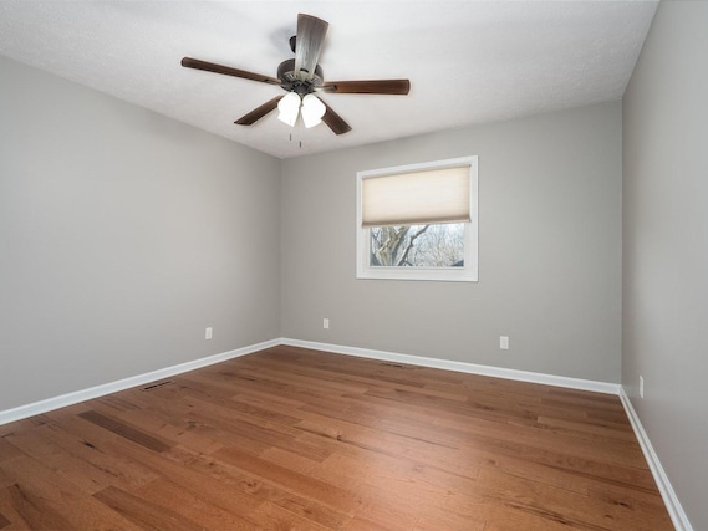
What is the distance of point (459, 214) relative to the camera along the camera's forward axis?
11.6 feet

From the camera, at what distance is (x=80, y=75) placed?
2558 millimetres

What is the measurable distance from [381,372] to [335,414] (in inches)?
41.5

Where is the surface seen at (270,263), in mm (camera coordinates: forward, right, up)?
(4505, -1091, 31)

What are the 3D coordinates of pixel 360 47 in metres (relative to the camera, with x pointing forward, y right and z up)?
(2.22, 0.04, 1.40)

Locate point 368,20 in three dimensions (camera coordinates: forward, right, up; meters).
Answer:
(1.96, 0.08, 1.39)

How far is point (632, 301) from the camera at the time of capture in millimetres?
2452

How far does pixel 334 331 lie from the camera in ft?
13.9

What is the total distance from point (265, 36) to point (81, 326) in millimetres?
2527

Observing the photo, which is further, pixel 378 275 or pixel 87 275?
pixel 378 275

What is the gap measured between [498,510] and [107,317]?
3058mm

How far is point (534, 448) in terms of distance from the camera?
2.04 m

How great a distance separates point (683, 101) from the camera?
1.46m

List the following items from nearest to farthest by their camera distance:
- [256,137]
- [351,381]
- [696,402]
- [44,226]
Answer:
1. [696,402]
2. [44,226]
3. [351,381]
4. [256,137]

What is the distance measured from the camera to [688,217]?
4.60 ft

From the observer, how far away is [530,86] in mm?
2685

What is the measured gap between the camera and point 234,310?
4.01 meters

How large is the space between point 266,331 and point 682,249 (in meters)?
4.00

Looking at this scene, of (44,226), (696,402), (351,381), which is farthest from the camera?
(351,381)

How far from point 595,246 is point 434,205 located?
1.48 metres

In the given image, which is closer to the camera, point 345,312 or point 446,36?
point 446,36

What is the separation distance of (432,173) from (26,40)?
330 centimetres

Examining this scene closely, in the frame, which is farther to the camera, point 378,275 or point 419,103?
point 378,275
